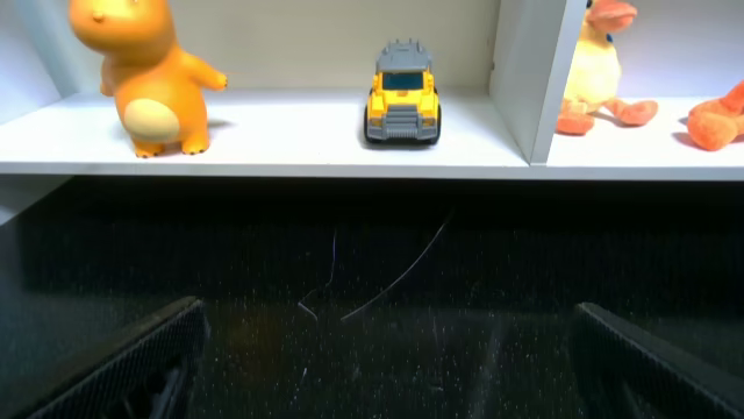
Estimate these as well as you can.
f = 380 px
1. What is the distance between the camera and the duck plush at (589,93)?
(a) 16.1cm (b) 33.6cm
b
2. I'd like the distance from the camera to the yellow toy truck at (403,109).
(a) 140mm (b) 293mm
b
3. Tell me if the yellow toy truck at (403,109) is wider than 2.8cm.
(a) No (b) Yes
b
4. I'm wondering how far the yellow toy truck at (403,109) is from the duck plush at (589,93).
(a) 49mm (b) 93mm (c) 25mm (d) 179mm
d
